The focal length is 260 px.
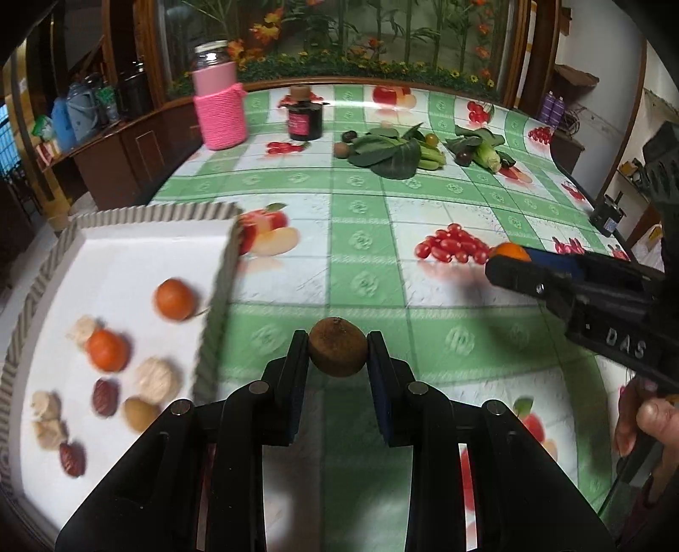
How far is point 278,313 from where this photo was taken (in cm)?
18.1

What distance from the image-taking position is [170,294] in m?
0.150

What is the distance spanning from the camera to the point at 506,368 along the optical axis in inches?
6.02

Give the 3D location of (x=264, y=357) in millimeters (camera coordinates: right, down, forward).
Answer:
(-46, 52, 160)

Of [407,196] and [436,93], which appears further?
[436,93]

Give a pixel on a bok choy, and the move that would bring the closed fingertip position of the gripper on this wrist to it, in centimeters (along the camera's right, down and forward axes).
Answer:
[488,156], offset (23.7, -22.3, 19.7)

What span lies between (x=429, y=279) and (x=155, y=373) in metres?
0.209

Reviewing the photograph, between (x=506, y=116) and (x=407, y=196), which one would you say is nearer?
(x=407, y=196)

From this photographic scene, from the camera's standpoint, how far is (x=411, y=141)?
289 millimetres

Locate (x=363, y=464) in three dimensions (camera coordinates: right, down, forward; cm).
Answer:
(1.5, 10.3, 11.8)

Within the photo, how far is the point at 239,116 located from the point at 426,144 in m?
0.289

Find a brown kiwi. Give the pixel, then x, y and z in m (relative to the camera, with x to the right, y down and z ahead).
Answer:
(337, 347), at (0.000, 0.028, 0.104)

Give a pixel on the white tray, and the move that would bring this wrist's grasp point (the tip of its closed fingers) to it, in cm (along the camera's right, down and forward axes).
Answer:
(127,246), offset (-21.3, -6.7, 7.3)

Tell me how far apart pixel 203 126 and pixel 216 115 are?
33mm

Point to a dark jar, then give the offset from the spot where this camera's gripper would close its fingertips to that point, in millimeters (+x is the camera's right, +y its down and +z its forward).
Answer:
(304, 120), offset (-48, -273, 215)

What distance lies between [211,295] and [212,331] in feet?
0.074

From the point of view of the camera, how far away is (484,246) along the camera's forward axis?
230mm

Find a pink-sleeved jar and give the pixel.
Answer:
(218, 98)

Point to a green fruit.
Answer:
(430, 139)

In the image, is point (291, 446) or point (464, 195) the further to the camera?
point (464, 195)

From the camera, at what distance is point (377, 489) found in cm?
10.7

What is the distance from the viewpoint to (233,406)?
0.067m

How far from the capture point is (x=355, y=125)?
428 mm
